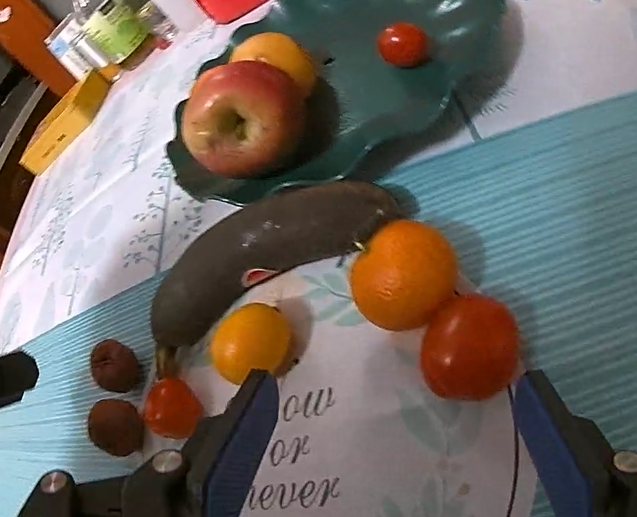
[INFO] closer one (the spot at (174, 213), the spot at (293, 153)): the spot at (293, 153)
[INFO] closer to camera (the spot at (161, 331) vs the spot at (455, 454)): the spot at (455, 454)
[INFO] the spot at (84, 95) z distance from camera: 54.1cm
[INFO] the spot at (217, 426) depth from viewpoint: 9.1cm
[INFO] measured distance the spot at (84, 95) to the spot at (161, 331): 52.1cm
